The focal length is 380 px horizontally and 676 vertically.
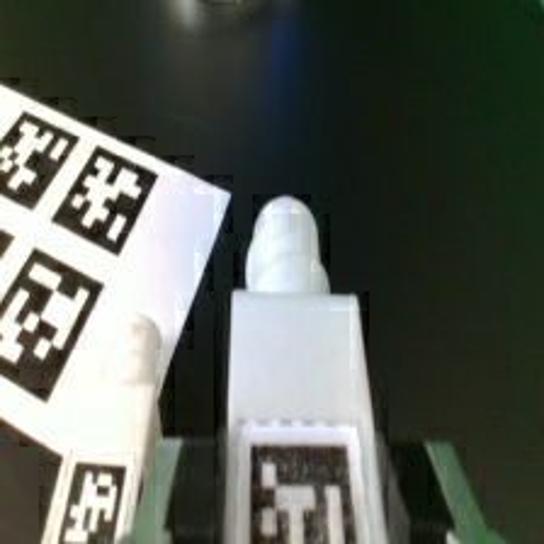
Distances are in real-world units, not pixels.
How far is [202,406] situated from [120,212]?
9.9 centimetres

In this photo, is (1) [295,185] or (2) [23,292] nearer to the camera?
(2) [23,292]

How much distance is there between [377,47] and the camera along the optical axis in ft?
1.211

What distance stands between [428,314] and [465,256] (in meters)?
0.047

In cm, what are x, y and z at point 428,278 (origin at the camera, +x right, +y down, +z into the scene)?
(9.9, 0.4, 24.8)

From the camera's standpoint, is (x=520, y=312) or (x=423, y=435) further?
(x=520, y=312)

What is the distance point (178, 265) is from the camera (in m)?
0.231

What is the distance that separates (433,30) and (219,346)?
12.24 inches

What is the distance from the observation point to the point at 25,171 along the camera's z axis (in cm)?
25.2

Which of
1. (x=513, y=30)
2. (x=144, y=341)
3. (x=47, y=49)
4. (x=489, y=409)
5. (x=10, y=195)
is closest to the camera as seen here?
(x=144, y=341)

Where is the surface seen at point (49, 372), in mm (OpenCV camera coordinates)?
(-114, 30, 194)

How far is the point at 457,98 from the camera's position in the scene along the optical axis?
13.52 inches

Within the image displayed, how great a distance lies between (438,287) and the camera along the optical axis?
245 millimetres

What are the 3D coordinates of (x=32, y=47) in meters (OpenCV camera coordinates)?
(-0.198, -0.101, 0.313)

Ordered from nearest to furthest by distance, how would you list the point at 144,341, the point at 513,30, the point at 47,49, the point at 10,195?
the point at 144,341
the point at 10,195
the point at 47,49
the point at 513,30

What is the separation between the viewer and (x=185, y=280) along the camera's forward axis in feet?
0.744

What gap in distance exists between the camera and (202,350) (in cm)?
20.9

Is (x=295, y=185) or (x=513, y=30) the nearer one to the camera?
(x=295, y=185)

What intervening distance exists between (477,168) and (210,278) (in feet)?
0.708

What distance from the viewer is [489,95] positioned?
351 millimetres

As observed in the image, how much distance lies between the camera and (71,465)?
146mm

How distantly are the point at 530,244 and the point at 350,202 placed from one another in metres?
0.127

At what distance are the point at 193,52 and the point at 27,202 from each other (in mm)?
149
